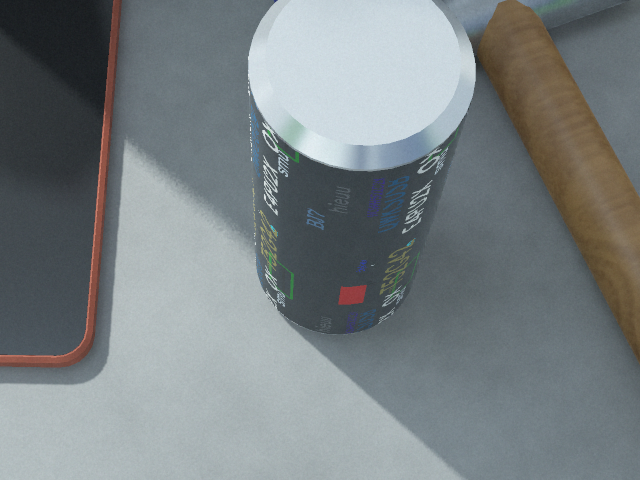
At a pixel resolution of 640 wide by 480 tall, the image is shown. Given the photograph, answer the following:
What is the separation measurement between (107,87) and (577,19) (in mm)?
171

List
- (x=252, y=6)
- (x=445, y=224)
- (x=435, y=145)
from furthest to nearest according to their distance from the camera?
1. (x=252, y=6)
2. (x=445, y=224)
3. (x=435, y=145)

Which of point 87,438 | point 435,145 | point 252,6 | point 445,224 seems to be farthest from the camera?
point 252,6

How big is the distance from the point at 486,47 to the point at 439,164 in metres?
0.136

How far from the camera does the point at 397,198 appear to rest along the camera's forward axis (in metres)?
0.290

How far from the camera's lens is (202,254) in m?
0.400

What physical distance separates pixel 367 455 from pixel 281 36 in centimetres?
15.4

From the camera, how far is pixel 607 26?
1.438ft

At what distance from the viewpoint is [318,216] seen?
0.300m

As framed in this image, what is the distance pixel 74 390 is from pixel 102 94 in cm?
10.2

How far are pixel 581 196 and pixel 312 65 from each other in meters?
0.144

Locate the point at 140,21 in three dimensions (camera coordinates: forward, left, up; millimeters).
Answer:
(432, 64, 78)

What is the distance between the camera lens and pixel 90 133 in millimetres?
406

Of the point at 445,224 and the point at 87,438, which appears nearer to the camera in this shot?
the point at 87,438

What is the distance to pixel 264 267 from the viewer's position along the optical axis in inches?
14.51

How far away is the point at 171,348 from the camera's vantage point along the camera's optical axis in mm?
388

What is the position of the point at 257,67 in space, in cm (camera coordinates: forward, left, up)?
(27.6, 1.4, 4.0)

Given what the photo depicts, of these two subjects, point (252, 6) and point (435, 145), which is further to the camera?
point (252, 6)

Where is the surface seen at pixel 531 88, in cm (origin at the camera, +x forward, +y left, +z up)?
(40.0, -7.0, 5.0)

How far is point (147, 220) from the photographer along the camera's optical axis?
40.4cm

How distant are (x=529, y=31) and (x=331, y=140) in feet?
0.529

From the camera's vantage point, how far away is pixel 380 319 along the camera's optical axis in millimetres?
384
